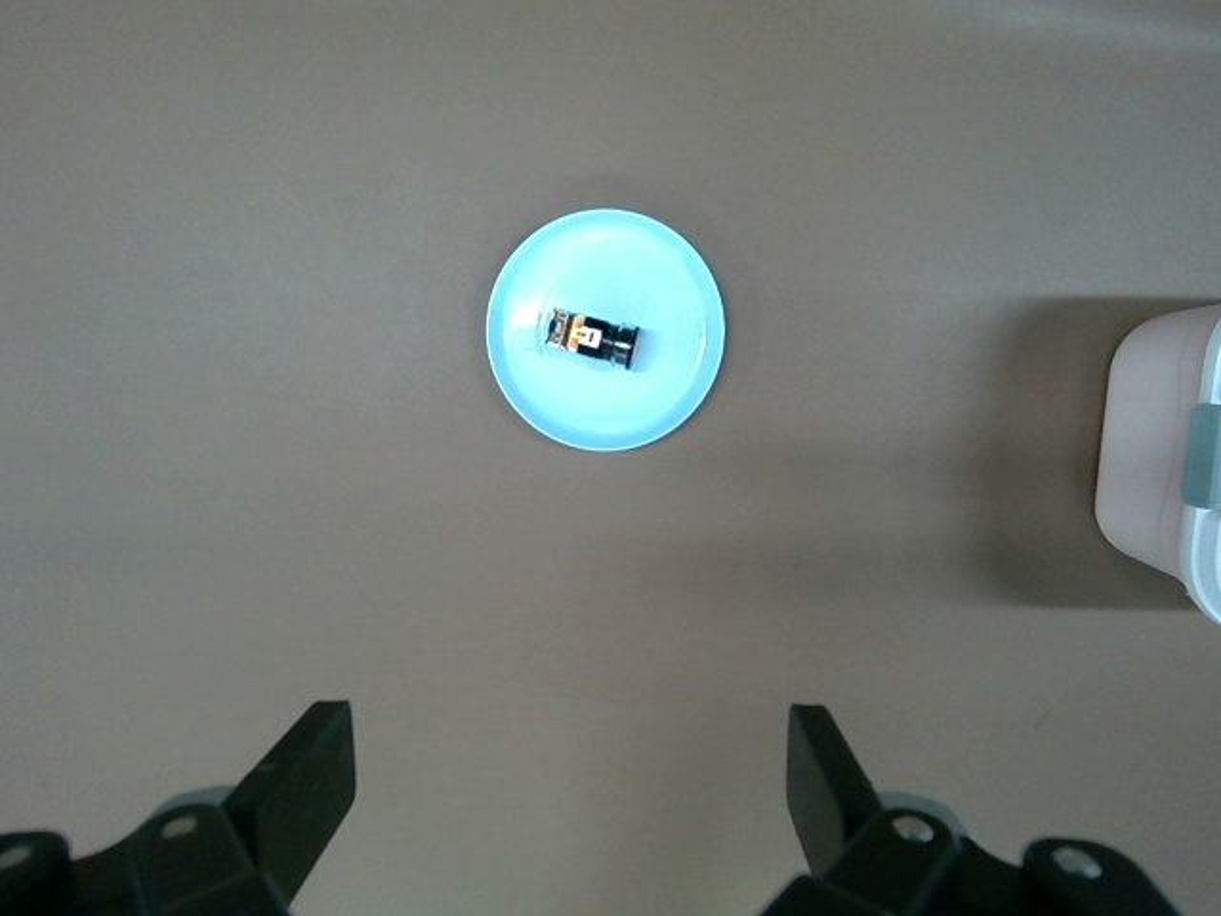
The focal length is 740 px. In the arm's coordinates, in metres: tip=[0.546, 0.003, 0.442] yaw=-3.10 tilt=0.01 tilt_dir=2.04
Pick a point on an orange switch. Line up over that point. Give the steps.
Orange switch: pixel (594, 342)
Going straight down, the gripper lands at: (602, 488)
Offset right in the picture ~ -0.002 m
Offset up in the picture ~ 0.116 m
Picture right, in the arm's axes = (cos(yaw), sin(yaw)) = (cos(-3.10), sin(-3.10)) = (-0.999, -0.042)
Picture up, in the arm's axes = (-sin(yaw), cos(yaw)) = (0.042, -0.999)
Move = offset right * picture right + offset up * picture up = -0.002 * (-0.999, -0.042) + 0.116 * (0.042, -0.999) = (0.007, -0.116) m
Target = tip + move = (0.546, 0.003) + (0.007, -0.116) = (0.553, -0.113) m
Length of the move = sqrt(0.007**2 + (-0.116)**2) = 0.116 m
Lined up to begin with (within 0.02 m)? 0.116 >= 0.02, so no
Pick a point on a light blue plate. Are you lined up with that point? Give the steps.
Light blue plate: pixel (659, 401)
Going straight down, the gripper lands at: (602, 488)
Offset right in the picture ~ 0.047 m
Offset up in the picture ~ 0.070 m
Picture right, in the arm's axes = (cos(yaw), sin(yaw)) = (cos(-3.10), sin(-3.10)) = (-0.999, -0.042)
Picture up, in the arm's axes = (-sin(yaw), cos(yaw)) = (0.042, -0.999)
Move = offset right * picture right + offset up * picture up = 0.047 * (-0.999, -0.042) + 0.070 * (0.042, -0.999) = (-0.044, -0.072) m
Target = tip + move = (0.546, 0.003) + (-0.044, -0.072) = (0.502, -0.069) m
Length of the move = sqrt((-0.044)**2 + (-0.072)**2) = 0.084 m
Lined up (within 0.02 m)? 0.084 >= 0.02, so no
